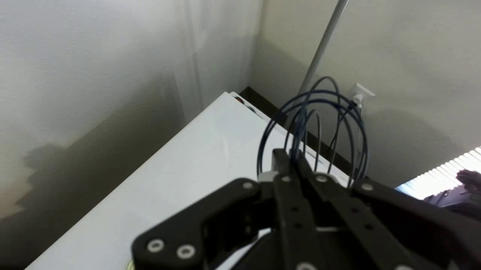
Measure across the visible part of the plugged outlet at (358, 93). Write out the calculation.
Real span ≈ 6.8 cm
Endpoints: (352, 87), (368, 101)
Span in pixels = √((368 - 352)² + (101 - 87)²) = 21 px
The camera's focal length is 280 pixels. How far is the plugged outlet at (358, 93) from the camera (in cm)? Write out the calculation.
Depth = focal length × real span / span in pixels = 280 × 6.8 / 21 = 90.7 cm
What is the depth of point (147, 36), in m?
0.64
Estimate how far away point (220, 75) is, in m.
1.04
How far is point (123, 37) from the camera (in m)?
0.59
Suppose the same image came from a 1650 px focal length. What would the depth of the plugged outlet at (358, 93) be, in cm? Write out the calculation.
Depth = focal length × real span / span in pixels = 1650 × 6.8 / 21 = 534.3 cm
